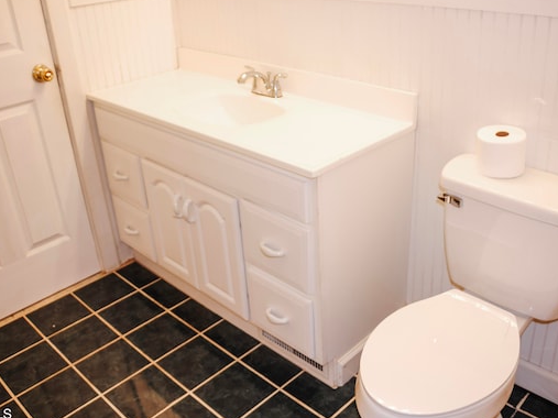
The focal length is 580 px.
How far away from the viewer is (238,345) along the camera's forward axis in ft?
6.74

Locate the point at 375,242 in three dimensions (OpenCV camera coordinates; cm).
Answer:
(30, 10, 177)

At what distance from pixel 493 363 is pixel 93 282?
169 centimetres

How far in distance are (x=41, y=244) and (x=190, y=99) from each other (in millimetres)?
826

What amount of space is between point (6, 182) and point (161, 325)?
0.75 m

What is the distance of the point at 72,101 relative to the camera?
7.11 feet

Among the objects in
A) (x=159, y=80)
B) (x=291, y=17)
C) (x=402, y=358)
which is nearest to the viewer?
(x=402, y=358)

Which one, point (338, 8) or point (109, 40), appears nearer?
point (338, 8)

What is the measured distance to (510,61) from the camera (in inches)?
58.0

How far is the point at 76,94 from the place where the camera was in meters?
2.17

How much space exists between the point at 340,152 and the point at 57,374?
1213 mm

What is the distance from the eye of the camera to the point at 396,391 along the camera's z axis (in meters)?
1.28

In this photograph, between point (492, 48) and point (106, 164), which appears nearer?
point (492, 48)

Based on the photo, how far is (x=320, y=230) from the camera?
1.56 metres

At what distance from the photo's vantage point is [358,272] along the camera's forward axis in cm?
176

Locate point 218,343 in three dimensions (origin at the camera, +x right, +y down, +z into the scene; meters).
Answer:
(-0.21, 0.47, 2.07)

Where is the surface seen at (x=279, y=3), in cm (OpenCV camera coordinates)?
(0, -69, 196)

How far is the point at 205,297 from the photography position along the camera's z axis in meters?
2.23

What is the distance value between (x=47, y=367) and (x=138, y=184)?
70cm

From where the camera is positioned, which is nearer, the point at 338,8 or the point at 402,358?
the point at 402,358

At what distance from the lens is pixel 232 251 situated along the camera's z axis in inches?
73.3

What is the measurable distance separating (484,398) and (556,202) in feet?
1.61

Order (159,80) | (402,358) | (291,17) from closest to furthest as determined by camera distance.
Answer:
(402,358) → (291,17) → (159,80)
